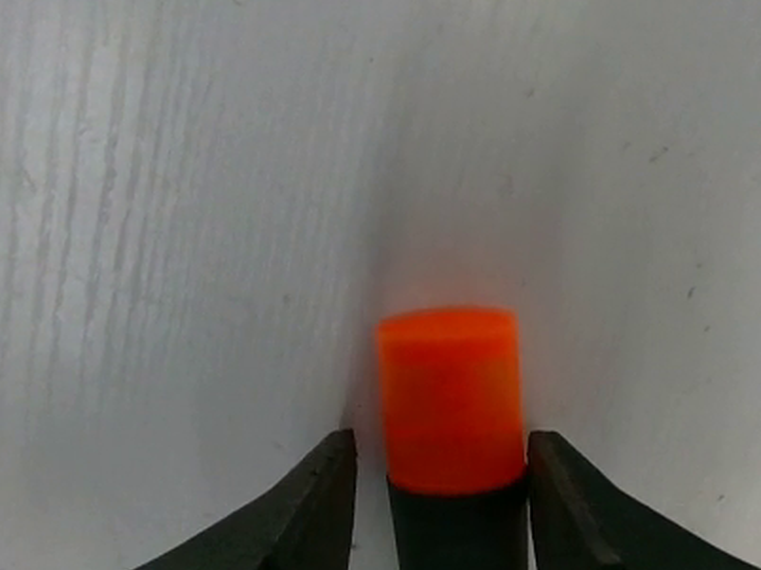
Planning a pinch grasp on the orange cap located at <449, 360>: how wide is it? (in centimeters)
2.5 cm
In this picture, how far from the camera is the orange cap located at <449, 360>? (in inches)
5.1 in
